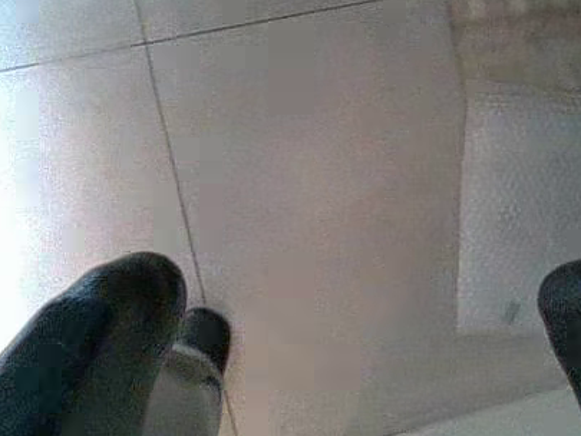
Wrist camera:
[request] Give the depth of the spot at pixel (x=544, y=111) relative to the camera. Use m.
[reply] 0.646m.
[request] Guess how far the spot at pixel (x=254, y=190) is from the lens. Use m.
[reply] 0.632m.
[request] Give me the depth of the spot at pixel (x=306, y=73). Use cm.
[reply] 63.3cm.
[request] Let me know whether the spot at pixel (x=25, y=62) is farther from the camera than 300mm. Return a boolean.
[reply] True
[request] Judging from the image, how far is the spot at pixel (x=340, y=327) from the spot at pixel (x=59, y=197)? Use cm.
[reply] 33.2cm.
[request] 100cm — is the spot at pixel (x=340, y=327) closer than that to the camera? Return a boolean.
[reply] True
